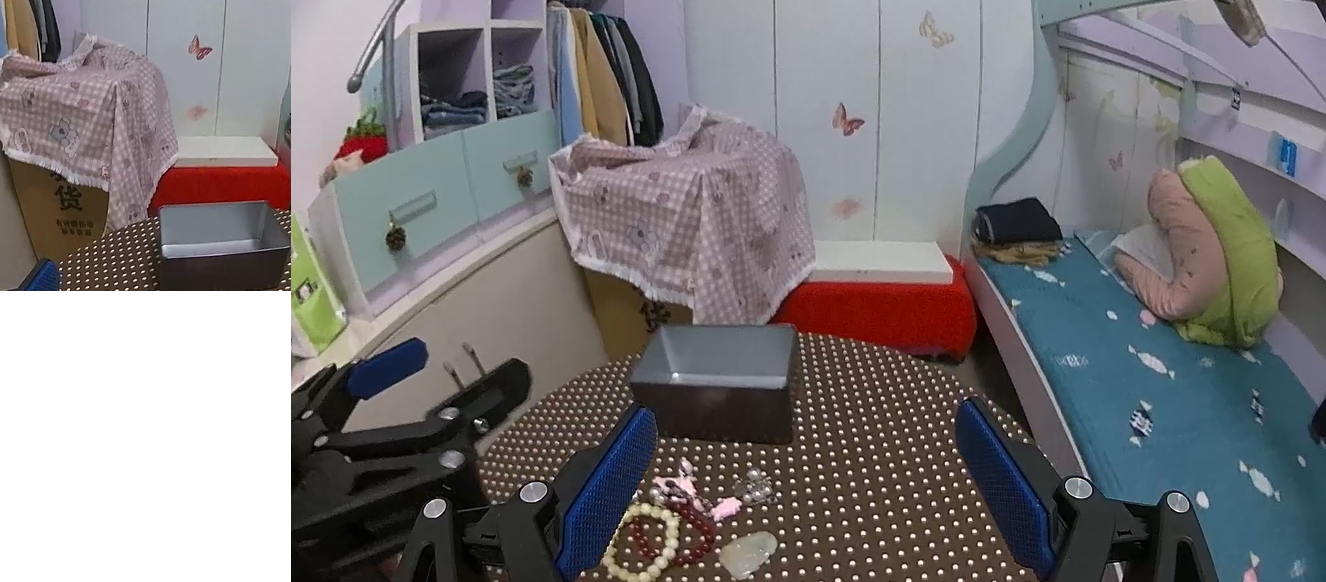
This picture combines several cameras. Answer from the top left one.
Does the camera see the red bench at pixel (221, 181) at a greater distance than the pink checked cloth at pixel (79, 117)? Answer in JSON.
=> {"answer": true}
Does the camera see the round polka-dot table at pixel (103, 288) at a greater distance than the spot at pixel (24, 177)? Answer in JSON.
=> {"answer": false}
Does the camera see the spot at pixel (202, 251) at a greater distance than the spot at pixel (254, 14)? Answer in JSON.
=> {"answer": false}
